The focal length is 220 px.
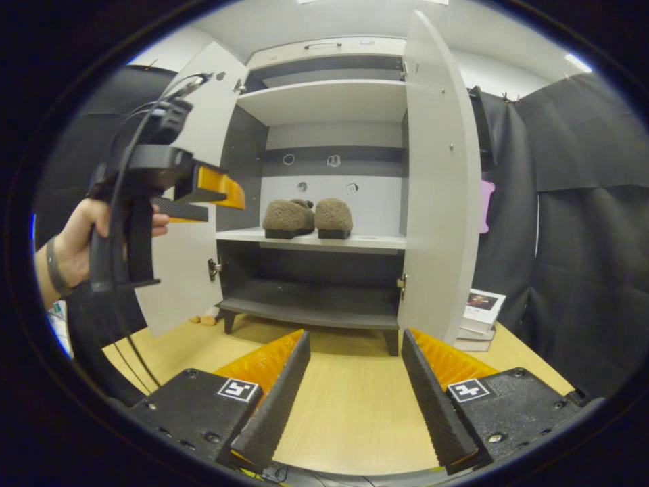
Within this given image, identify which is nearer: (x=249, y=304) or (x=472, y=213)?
(x=472, y=213)

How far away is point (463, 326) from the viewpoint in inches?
18.51

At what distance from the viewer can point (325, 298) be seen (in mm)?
579

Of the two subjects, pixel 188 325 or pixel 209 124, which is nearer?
pixel 209 124

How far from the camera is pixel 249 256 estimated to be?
69.8 cm

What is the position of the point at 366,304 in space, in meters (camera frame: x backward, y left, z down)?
(-0.539, -0.106, 0.180)

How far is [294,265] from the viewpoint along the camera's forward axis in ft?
2.498

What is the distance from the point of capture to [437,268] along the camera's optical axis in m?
0.234

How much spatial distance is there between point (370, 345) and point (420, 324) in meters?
0.294

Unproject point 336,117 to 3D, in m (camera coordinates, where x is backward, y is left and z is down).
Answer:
(-0.630, -0.024, -0.493)

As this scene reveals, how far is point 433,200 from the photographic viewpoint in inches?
10.05

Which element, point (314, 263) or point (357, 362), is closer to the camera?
point (357, 362)

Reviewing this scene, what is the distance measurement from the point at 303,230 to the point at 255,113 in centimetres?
52.6

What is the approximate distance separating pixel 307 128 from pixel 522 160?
108.6cm

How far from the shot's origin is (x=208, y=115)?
38.7cm

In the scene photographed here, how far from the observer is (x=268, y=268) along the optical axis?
30.76 inches

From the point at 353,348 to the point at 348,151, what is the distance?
0.687m

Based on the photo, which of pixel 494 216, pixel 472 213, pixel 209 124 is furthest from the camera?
pixel 494 216

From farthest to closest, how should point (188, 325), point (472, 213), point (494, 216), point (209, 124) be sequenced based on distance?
1. point (494, 216)
2. point (188, 325)
3. point (209, 124)
4. point (472, 213)

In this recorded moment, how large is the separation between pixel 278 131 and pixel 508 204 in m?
1.109

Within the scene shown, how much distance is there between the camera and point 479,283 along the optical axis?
86.1cm

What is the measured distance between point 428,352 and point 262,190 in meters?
0.778

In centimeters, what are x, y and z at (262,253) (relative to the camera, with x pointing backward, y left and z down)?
(-77.8, 22.9, 4.0)
